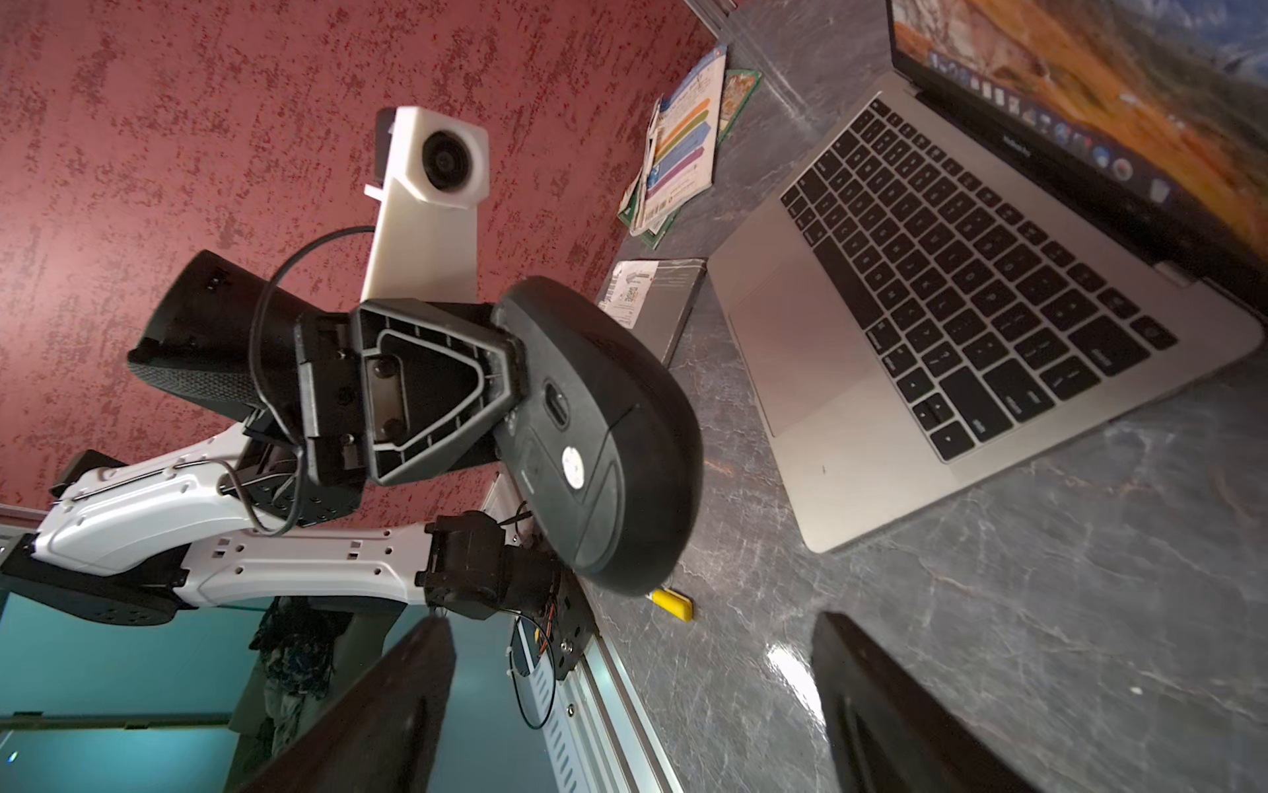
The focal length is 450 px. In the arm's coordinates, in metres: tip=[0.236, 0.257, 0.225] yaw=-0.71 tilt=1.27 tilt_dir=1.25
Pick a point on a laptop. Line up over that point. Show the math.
Laptop: at (997, 268)
Going straight down, the gripper lands at: (997, 692)
Offset right in the picture ≈ 0.082 m
Offset up in the picture ≈ 0.187 m
Picture right, in the arm's axes = (cos(yaw), sin(yaw)) = (cos(-0.71), sin(-0.71)) = (0.758, -0.652)
Picture up, in the arm's axes = (-sin(yaw), cos(yaw)) = (0.652, 0.758)
Move = offset right * picture right + offset up * picture up = 0.082 * (0.758, -0.652) + 0.187 * (0.652, 0.758) = (0.184, 0.088) m
New position = tip + move = (0.236, 0.257) + (0.184, 0.088) = (0.420, 0.345) m
Length of the move = sqrt(0.184^2 + 0.088^2) = 0.204 m
Lined up before the move (within 0.02 m)? 0.204 >= 0.02, so no
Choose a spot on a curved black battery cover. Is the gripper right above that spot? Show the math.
Curved black battery cover: at (601, 453)
Going straight down, the gripper lands at: (997, 692)
Offset right in the picture ≈ 0.005 m, after correcting for the viewing angle (in raw pixels, the point is left of the landing spot)
Offset up in the picture ≈ 0.036 m
Picture right, in the arm's axes = (cos(yaw), sin(yaw)) = (cos(-0.71), sin(-0.71)) = (0.758, -0.652)
Picture up, in the arm's axes = (-sin(yaw), cos(yaw)) = (0.652, 0.758)
Move = offset right * picture right + offset up * picture up = 0.005 * (0.758, -0.652) + 0.036 * (0.652, 0.758) = (0.027, 0.024) m
New position = tip + move = (0.236, 0.257) + (0.027, 0.024) = (0.263, 0.281) m
Length of the move = sqrt(0.027^2 + 0.024^2) = 0.036 m
Lined up (within 0.02 m)? 0.036 >= 0.02, so no
